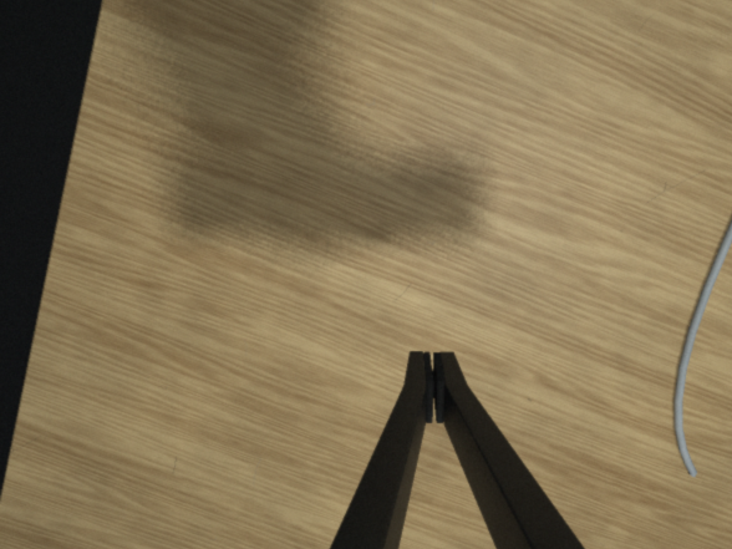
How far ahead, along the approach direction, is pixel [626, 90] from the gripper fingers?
138 mm
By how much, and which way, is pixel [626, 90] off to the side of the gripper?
Right 110 mm
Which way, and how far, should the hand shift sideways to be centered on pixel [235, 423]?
Left 118 mm
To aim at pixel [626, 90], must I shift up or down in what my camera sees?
Up
